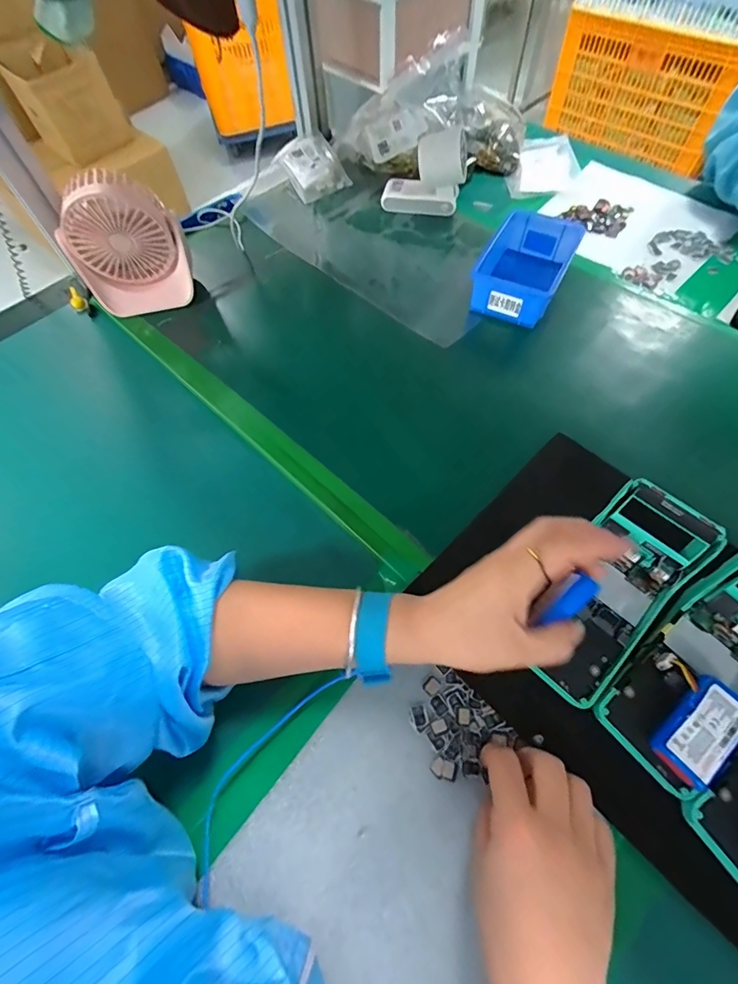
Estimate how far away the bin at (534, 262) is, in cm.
53.2
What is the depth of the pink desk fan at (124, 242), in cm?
50.9
